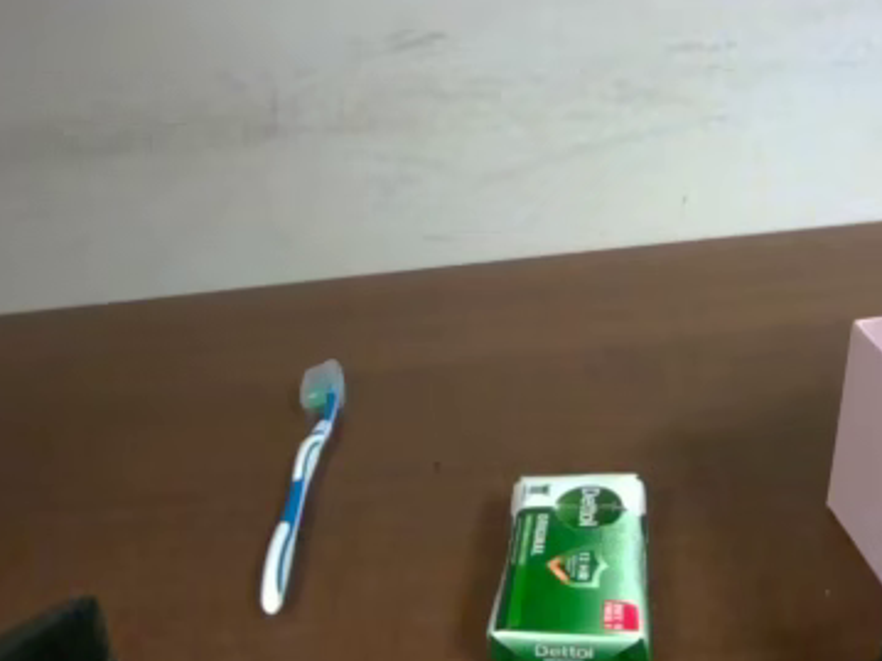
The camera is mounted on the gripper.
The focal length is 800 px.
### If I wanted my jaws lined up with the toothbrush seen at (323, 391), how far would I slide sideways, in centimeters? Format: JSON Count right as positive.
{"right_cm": -10.5}

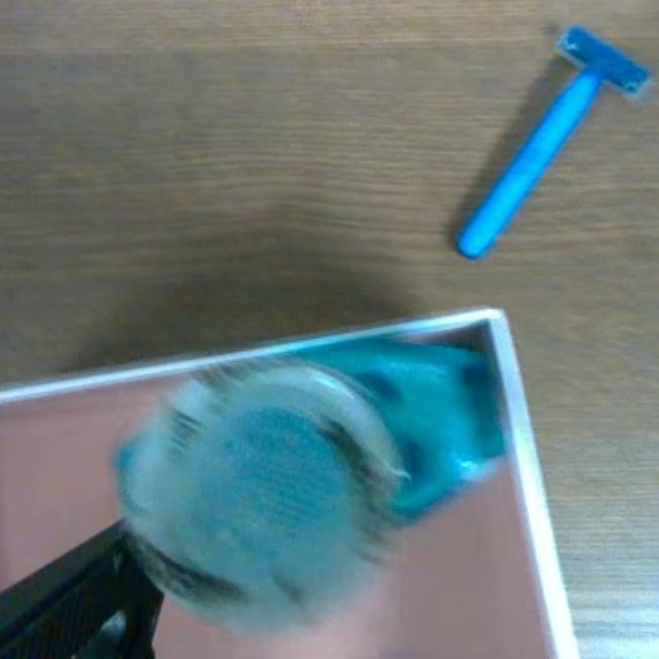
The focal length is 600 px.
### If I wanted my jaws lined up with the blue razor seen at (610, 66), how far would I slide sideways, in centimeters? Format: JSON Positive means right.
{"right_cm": 8.8}

